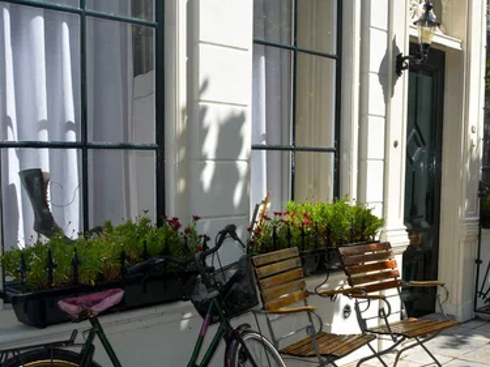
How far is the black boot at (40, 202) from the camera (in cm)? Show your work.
Opposite edges: (33, 168), (49, 238)
True size ≈ 38.9 cm
Size in pixels = √((49 − 33)² + (238 − 168)²) = 72 px
Focal length ≈ 760 px
Distance = focal length × true size / size in pixels = 760 × 38.9 / 72 = 410.6 cm
